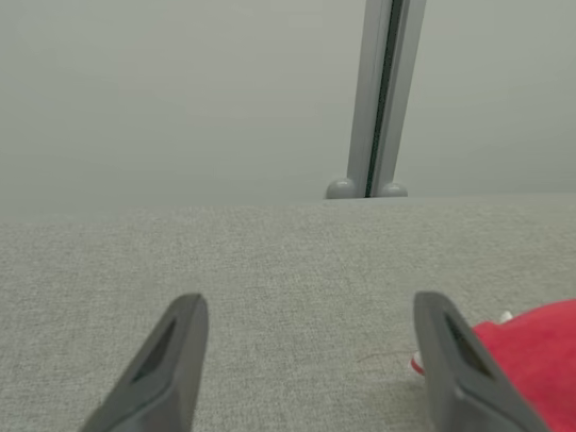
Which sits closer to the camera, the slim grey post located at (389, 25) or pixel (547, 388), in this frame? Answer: pixel (547, 388)
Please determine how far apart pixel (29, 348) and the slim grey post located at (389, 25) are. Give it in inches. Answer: 21.4
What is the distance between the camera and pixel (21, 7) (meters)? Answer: 0.562
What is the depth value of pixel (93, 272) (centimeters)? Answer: 27.5
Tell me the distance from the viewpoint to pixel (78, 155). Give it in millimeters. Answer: 643
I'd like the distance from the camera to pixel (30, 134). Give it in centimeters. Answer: 62.3
